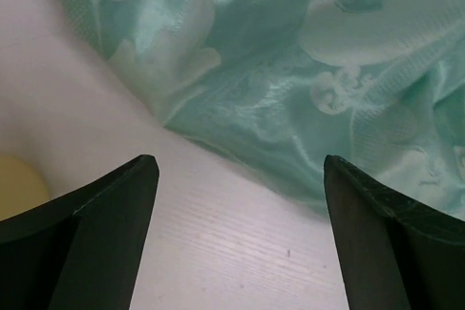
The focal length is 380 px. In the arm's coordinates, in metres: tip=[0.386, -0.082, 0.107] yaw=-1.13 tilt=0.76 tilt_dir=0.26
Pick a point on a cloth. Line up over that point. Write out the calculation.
Cloth: pixel (346, 50)
Going straight down, the gripper lands at: (220, 127)
Offset right in the picture ~ 0.073 m
Offset up in the picture ~ 0.047 m
Picture right, in the arm's axes = (cos(yaw), sin(yaw)) = (cos(-1.13), sin(-1.13)) = (0.427, -0.904)
Picture up, in the arm's axes = (-sin(yaw), cos(yaw)) = (0.904, 0.427)
Move = offset right * picture right + offset up * picture up = 0.073 * (0.427, -0.904) + 0.047 * (0.904, 0.427) = (0.074, -0.046) m
Goal = tip + move = (0.386, -0.082) + (0.074, -0.046) = (0.460, -0.128) m
Length of the move = sqrt(0.074**2 + (-0.046)**2) = 0.087 m
Lined up to begin with (within 0.02 m)? 0.087 >= 0.02, so no
